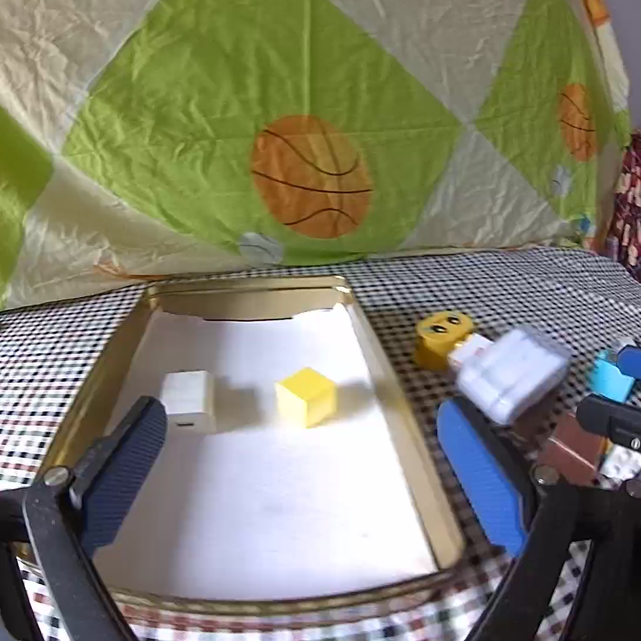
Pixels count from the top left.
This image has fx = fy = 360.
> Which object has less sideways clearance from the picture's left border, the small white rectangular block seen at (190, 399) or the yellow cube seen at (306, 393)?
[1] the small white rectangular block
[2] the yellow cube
1
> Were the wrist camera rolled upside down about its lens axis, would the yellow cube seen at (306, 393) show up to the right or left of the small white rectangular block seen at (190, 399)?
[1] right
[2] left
2
